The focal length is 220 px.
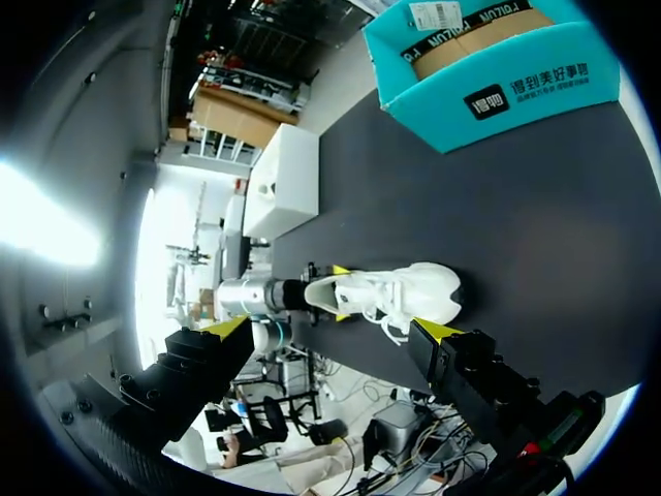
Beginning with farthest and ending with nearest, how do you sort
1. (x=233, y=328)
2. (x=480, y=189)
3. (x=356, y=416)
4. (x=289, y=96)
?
(x=289, y=96) → (x=356, y=416) → (x=480, y=189) → (x=233, y=328)

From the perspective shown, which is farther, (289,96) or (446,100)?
(289,96)

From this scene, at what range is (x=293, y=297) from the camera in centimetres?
44.9

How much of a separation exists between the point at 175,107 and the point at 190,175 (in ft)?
5.75

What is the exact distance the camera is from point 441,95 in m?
0.19

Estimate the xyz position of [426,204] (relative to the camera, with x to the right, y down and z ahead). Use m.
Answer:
(0.165, -0.067, 0.351)

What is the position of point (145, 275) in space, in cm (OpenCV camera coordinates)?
(-387.8, 67.8, 330.4)

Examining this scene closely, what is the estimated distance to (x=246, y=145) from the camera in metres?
4.54

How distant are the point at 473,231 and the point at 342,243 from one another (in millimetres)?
321

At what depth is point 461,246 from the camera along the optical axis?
11.39 inches

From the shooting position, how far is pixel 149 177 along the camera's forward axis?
3488mm

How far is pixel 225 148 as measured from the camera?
4496mm

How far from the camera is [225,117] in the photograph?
2761 mm

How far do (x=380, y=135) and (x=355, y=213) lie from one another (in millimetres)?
196

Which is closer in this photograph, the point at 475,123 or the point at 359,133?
the point at 475,123

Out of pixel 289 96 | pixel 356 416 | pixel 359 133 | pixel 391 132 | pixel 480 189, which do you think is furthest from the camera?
pixel 289 96

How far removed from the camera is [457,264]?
0.959 ft

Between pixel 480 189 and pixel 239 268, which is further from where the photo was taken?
pixel 239 268

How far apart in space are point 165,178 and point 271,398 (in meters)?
4.80

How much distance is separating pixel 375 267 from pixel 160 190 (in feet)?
17.03

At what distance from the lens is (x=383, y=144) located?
0.45m

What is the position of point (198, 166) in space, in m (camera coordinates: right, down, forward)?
(-3.035, -1.746, 4.149)

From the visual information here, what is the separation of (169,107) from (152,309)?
4.38 meters
